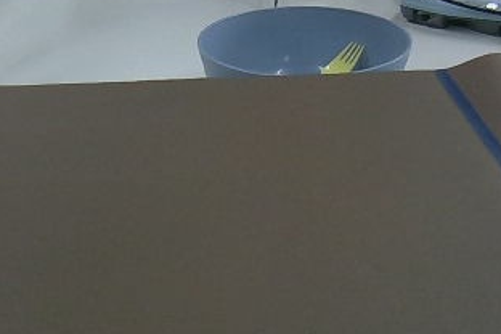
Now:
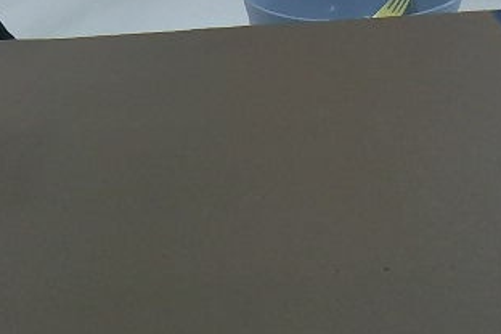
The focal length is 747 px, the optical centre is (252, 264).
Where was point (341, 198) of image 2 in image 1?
[274, 261]
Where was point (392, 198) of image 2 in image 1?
[323, 262]
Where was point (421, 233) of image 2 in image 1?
[348, 299]
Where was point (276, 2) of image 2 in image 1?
[231, 54]
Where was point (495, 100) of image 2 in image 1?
[429, 164]
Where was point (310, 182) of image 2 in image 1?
[246, 244]
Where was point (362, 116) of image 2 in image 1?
[301, 177]
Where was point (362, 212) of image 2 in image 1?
[293, 276]
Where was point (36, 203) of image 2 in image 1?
out of view
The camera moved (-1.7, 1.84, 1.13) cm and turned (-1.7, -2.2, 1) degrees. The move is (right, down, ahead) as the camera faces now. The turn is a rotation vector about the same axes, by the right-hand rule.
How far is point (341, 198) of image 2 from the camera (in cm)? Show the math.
Same point in image 1: (274, 261)
Lens distortion: small
Corrected for the turn = (274, 261) rotated by (1.7, 2.2, -1) degrees = (303, 238)
Parallax in y = 238 - 198 = 40 px
Pixels from centre = 238 - 264 = -26 px
Depth = (focal length · move down - pixels from centre · move ahead) / parallax = (747 · 1.84 - (-26) · 1.13) / 40 = (1374.48 - (-29.38)) / 40 = 1403.86 / 40 = 35.1 cm
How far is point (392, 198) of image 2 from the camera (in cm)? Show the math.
Same point in image 1: (323, 262)
Lens distortion: small
Corrected for the turn = (323, 262) rotated by (1.7, 2.2, -1) degrees = (352, 238)
Parallax in x = 352 - 392 = -40 px
Pixels from centre = 352 - 252 = 100 px
Depth = (focal length · move right - pixels from centre · move ahead) / parallax = (747 · (-1.7) - 100 · 1.13) / (-40) = (-1269.9 - 113) / (-40) = -1382.9 / (-40) = 34.6 cm
